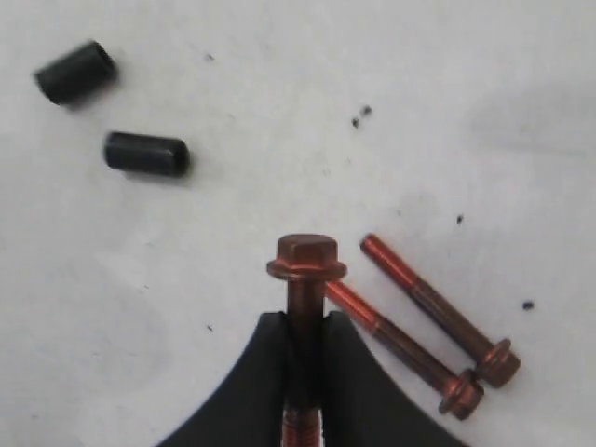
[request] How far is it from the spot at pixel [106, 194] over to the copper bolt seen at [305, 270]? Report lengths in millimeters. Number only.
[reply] 154
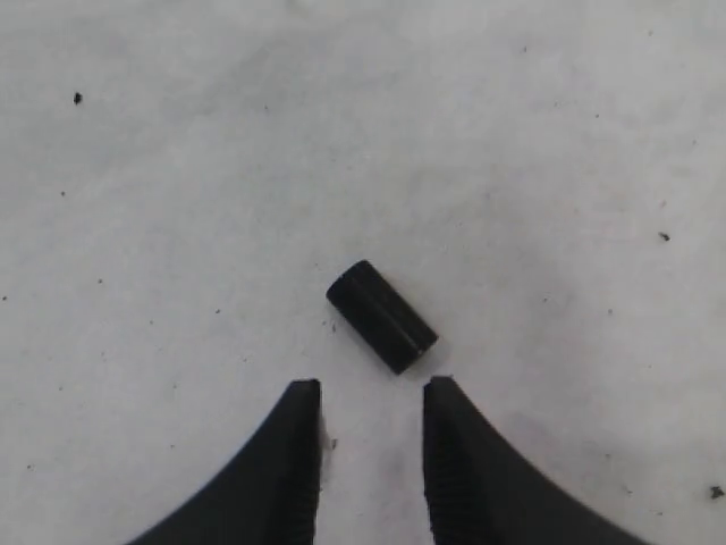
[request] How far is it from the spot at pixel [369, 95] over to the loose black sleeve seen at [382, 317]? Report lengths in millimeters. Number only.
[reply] 81
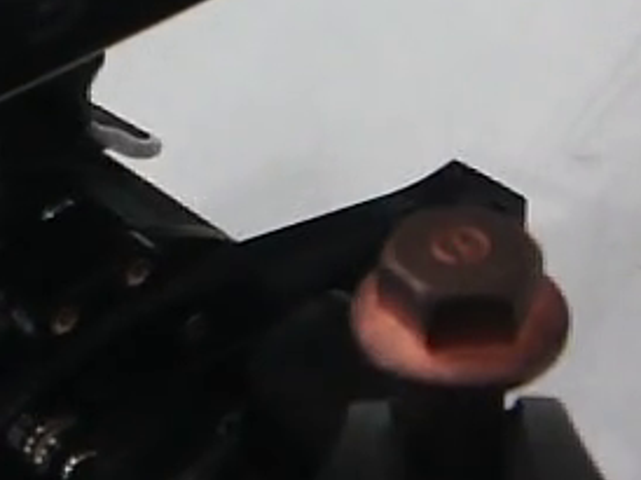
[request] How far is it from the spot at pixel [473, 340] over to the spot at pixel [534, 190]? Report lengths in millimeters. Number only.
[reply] 263
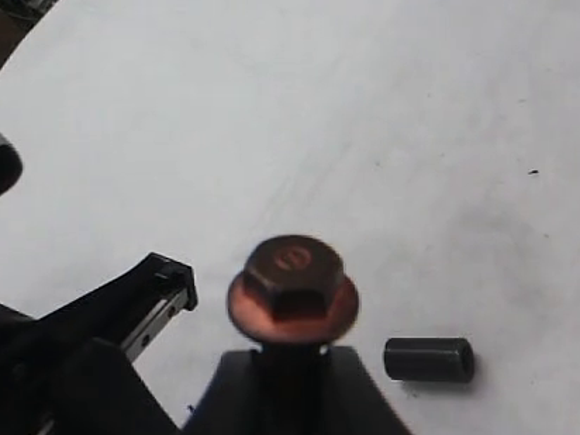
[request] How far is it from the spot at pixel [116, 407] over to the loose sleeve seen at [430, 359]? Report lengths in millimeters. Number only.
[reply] 151
